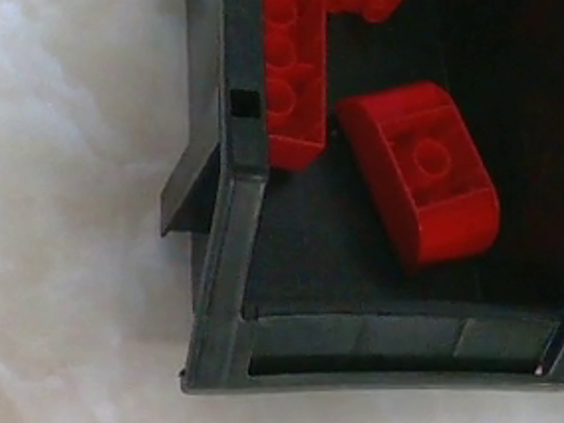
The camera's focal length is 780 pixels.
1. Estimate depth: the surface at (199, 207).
about 21.2 cm
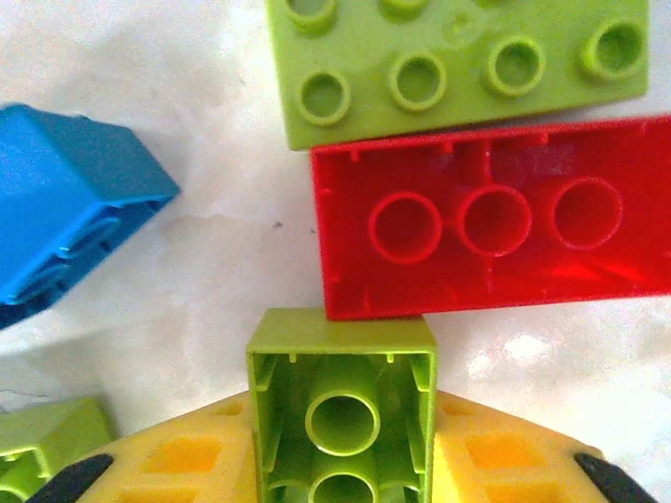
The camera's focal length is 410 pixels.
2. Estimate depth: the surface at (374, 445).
about 8.6 cm
